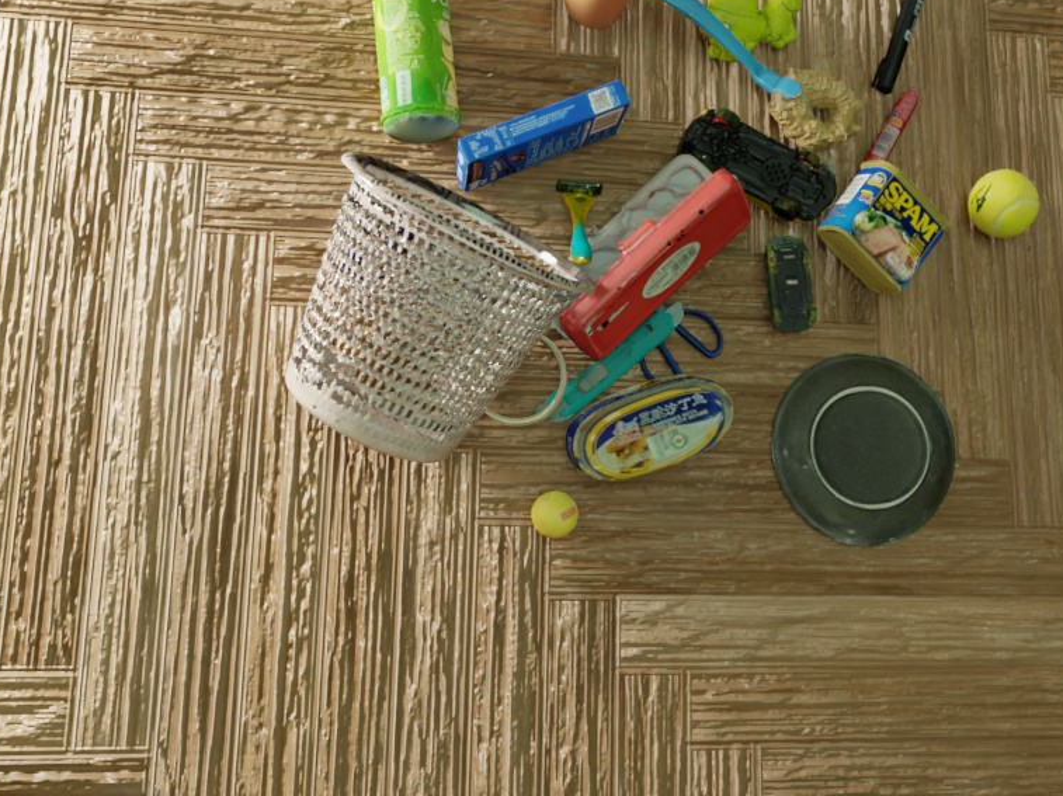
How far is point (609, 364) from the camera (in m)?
1.147
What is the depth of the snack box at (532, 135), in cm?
115.9
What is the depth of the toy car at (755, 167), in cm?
121.1
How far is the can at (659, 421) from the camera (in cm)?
112.9
